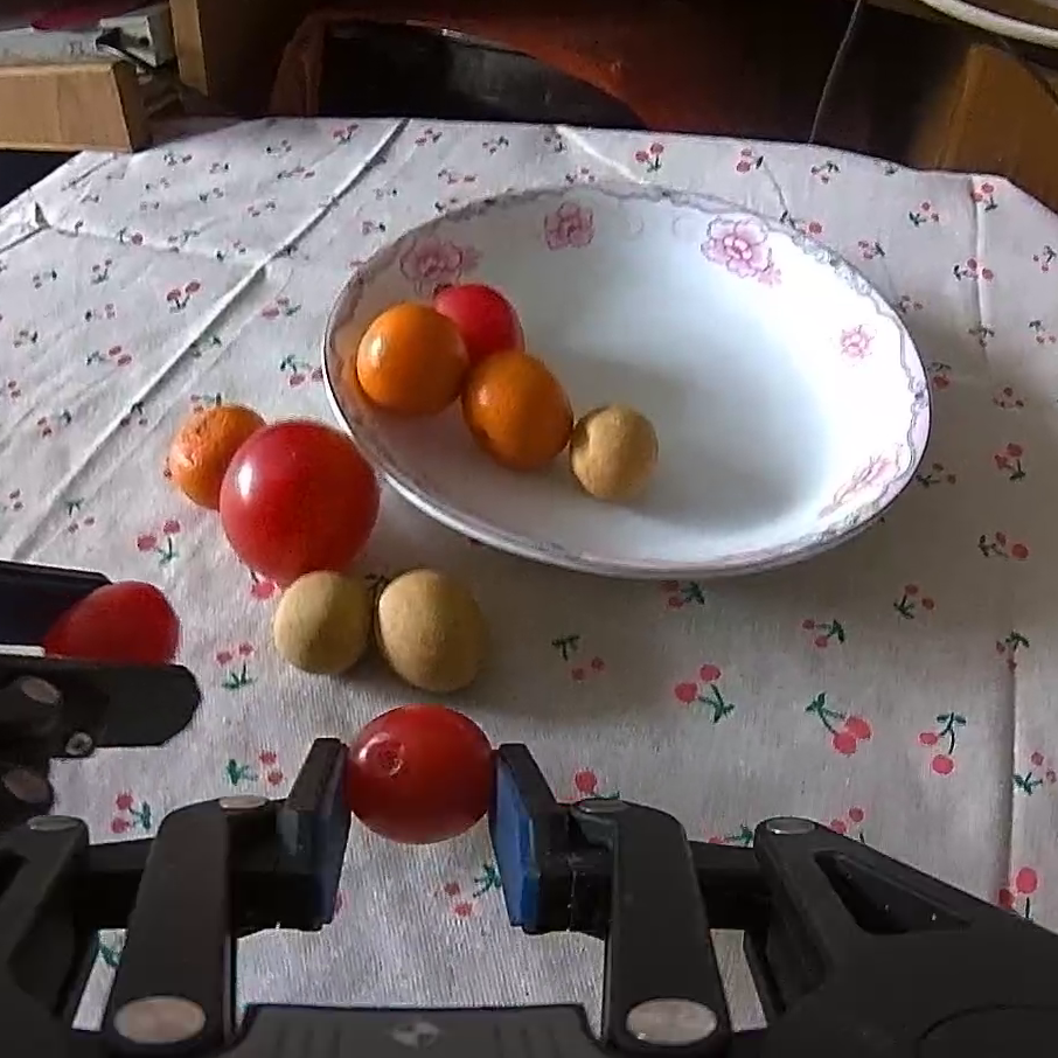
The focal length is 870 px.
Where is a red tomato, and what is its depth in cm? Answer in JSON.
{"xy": [417, 785], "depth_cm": 13.6}
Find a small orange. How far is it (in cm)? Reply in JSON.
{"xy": [203, 449], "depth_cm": 24.2}
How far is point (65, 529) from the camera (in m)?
0.260
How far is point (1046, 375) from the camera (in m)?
0.269
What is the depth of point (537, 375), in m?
0.232
